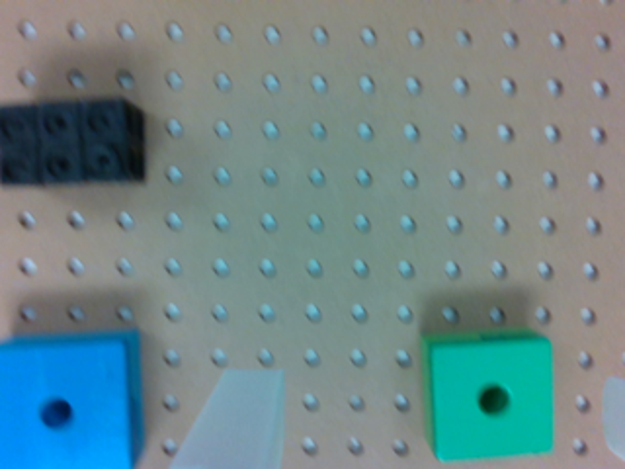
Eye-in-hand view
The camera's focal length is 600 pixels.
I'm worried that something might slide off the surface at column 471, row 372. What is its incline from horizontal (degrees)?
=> 1°
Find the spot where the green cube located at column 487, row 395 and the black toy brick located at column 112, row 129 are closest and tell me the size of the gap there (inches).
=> 7 inches
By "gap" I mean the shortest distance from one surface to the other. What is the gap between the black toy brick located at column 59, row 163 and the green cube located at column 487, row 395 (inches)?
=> 7 inches
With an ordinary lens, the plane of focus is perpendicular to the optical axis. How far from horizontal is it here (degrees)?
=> 4°
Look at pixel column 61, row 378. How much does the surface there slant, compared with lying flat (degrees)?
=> 5°
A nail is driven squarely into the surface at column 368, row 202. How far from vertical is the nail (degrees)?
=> 0°
